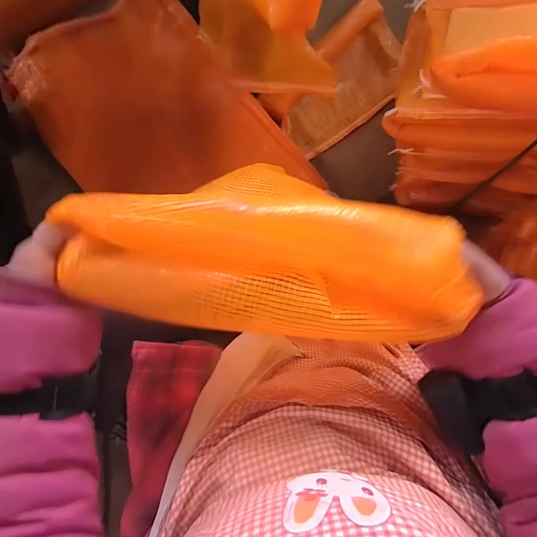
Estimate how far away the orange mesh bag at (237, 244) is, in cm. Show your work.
Opposite edges: (46, 219), (461, 255)
Actual size ≈ 32.2 cm
Apparent size = sqrt((461 - 46)^2 + (255 - 219)^2) = 417 px
Focal length ≈ 330 px
Depth = focal length * actual size / apparent size = 330 * 32.2 / 417 = 25.5 cm
